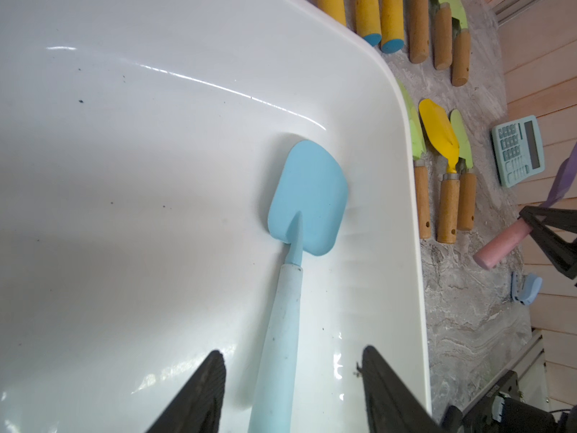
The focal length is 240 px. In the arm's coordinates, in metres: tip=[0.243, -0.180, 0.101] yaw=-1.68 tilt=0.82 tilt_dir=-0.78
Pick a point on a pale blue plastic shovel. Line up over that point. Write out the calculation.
Pale blue plastic shovel: at (308, 205)
Where the gripper would land: (226, 318)
Offset right in the picture ≈ 0.059 m
Offset up in the picture ≈ 0.076 m
Picture right, in the arm's axes = (cos(yaw), sin(yaw)) = (cos(-1.68), sin(-1.68)) = (-0.109, -0.994)
Picture up, in the arm's axes = (-sin(yaw), cos(yaw)) = (0.994, -0.109)
Move = offset right × picture right + offset up × picture up = 0.059 × (-0.109, -0.994) + 0.076 × (0.994, -0.109) = (0.069, -0.067) m
New position = tip + move = (0.243, -0.180) + (0.069, -0.067) = (0.312, -0.247) m
Distance to move = √(0.069² + (-0.067)²) = 0.096 m
Lined up before moving (within 0.02 m)? 0.096 ≥ 0.02, so no
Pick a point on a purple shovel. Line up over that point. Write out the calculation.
Purple shovel: at (490, 254)
Where the gripper would land: (226, 318)
Offset right in the picture ≈ 0.355 m
Offset up in the picture ≈ 0.040 m
Picture right, in the arm's axes = (cos(yaw), sin(yaw)) = (cos(-1.68), sin(-1.68)) = (-0.109, -0.994)
Picture up, in the arm's axes = (-sin(yaw), cos(yaw)) = (0.994, -0.109)
Move = offset right × picture right + offset up × picture up = 0.355 × (-0.109, -0.994) + 0.040 × (0.994, -0.109) = (0.001, -0.357) m
New position = tip + move = (0.243, -0.180) + (0.001, -0.357) = (0.244, -0.537) m
Distance to move = √(0.001² + (-0.357)²) = 0.357 m
Lined up before moving (within 0.02 m)? 0.357 ≥ 0.02, so no
